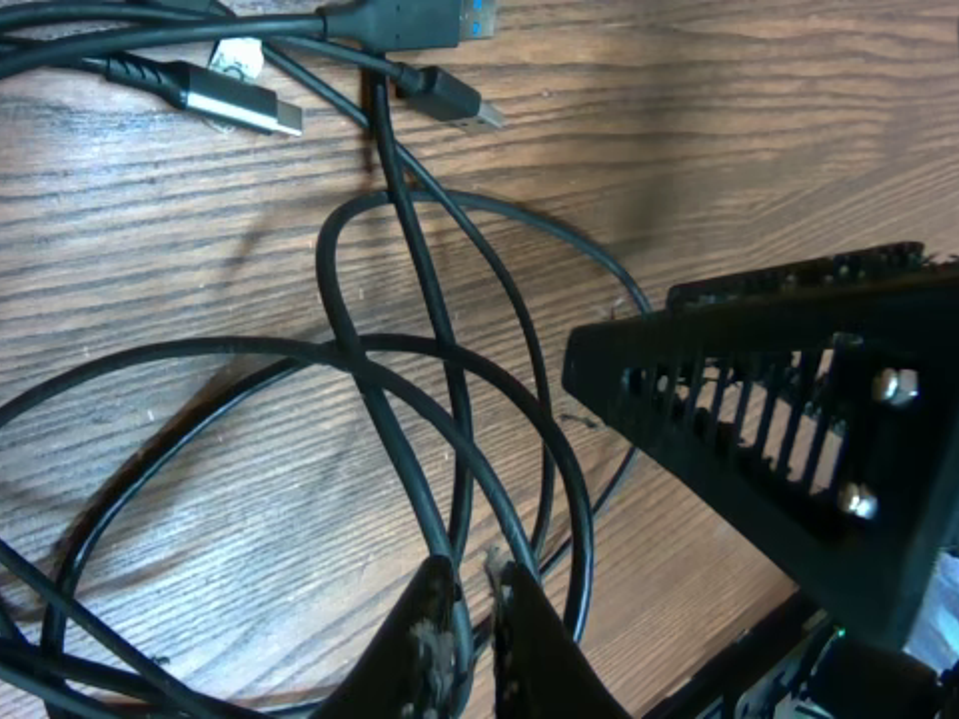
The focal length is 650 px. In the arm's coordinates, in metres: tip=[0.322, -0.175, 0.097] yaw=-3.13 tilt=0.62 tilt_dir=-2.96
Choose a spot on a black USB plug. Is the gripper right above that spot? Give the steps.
Black USB plug: at (230, 100)
Spot straight below the gripper: (256, 368)
Offset right in the image ≈ -0.001 m
Offset up in the image ≈ 0.069 m
Image right, in the arm's axes = (cos(yaw), sin(yaw)) = (cos(-3.13), sin(-3.13)) = (-1.000, -0.012)
Image up, in the arm's axes = (-sin(yaw), cos(yaw)) = (0.012, -1.000)
Move = offset right × image right + offset up × image up = -0.001 × (-1.000, -0.012) + 0.069 × (0.012, -1.000) = (0.002, -0.069) m
Target = tip + move = (0.322, -0.175) + (0.002, -0.069) = (0.324, -0.244) m
Distance to move = √(0.002² + (-0.069)²) = 0.069 m
Lined up (within 0.02 m)? 0.069 ≥ 0.02, so no
